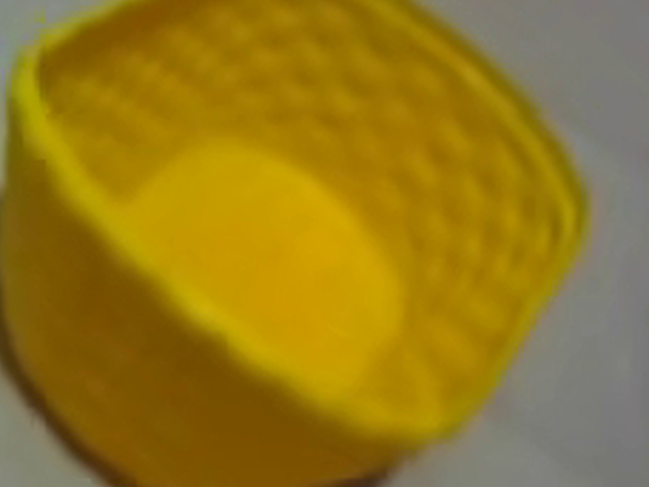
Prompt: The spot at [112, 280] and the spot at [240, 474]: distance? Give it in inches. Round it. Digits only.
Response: 3

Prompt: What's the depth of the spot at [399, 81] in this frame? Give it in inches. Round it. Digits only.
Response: 19

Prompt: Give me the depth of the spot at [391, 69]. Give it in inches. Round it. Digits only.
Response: 19

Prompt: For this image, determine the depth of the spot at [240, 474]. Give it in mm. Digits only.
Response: 344

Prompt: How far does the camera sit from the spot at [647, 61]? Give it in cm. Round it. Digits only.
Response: 64

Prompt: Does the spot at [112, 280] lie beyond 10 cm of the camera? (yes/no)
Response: Yes.

